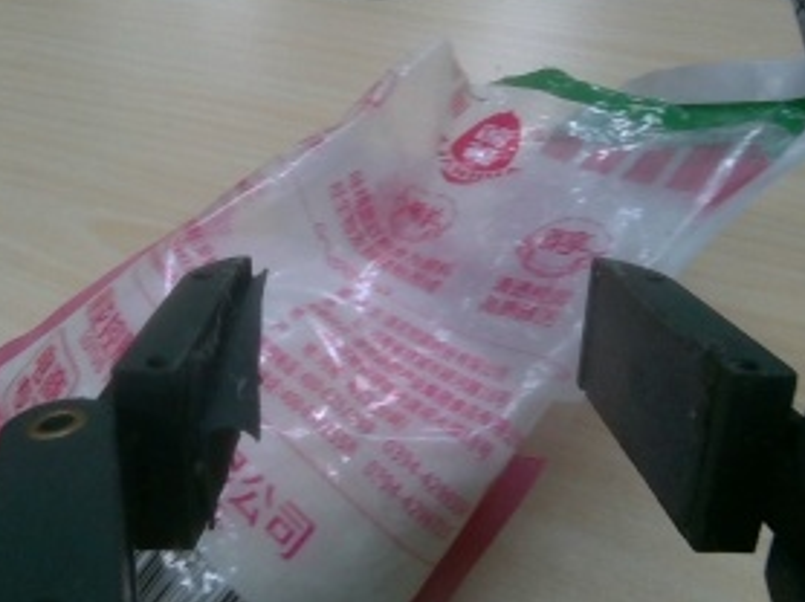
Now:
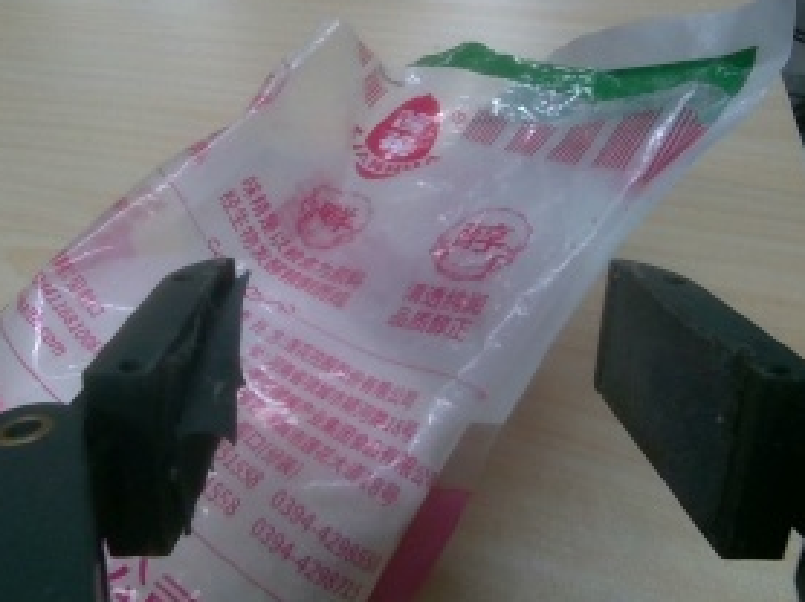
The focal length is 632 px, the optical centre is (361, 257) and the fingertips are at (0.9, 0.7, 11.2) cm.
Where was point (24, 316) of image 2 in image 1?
[159, 273]
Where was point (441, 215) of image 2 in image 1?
[524, 220]
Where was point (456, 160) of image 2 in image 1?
[535, 173]
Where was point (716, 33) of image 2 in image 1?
[783, 79]
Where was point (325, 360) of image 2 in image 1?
[422, 336]
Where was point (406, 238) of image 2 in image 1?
[492, 237]
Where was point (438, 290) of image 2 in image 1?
[525, 284]
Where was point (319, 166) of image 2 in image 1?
[410, 168]
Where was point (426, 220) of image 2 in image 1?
[509, 223]
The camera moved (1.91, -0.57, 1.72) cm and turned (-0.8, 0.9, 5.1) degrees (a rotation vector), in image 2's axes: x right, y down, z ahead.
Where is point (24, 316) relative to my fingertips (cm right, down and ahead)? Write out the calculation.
Same point in image 1: (159, 273)
Lens distortion: small
With the camera's turn undone = (159, 273) rotated by (0.8, -0.9, -5.1) degrees = (150, 283)
Parallax in x = 150 - 24 = 126 px
Pixels from centre = 150 - 361 = -211 px
Depth = (focal length * move right - pixels from centre * move ahead) / parallax = (632 * 1.91 - (-211) * 1.72) / 126 = (1207.12 - (-362.92)) / 126 = 1570.04 / 126 = 12.5 cm
Right of the camera = (x - centre x) * depth / focal length = (24 - 361) * 12.5 / 632 = -6.7 cm
Down from the camera = (y - centre y) * depth / focal length = (316 - 257) * 12.5 / 632 = 1.2 cm
Offset = (right, down, depth) - fingertips = (-6.7, 1.2, 12.5) - (0.9, 0.7, 11.2) = (-7.6, 0.5, 1.3) cm
Between the fingers? no
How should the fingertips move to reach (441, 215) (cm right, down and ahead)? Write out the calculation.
Same point in image 1: (524, 220)
Lens distortion: small
With the camera's turn undone = (524, 220) rotated by (0.8, -0.9, -5.1) degrees = (509, 197)
Parallax in x = 509 - 441 = 68 px
Pixels from centre = 509 - 361 = 148 px
Depth = (focal length * move right - pixels from centre * move ahead) / parallax = (632 * 1.91 - 148 * 1.72) / 68 = (1207.12 - 254.56) / 68 = 952.56 / 68 = 14.0 cm
Right of the camera = (x - centre x) * depth / focal length = (441 - 361) * 14.0 / 632 = 1.8 cm
Down from the camera = (y - centre y) * depth / focal length = (215 - 257) * 14.0 / 632 = -0.9 cm
Offset = (right, down, depth) - fingertips = (1.8, -0.9, 14.0) - (0.9, 0.7, 11.2) = (0.9, -1.6, 2.8) cm
Between the fingers? no
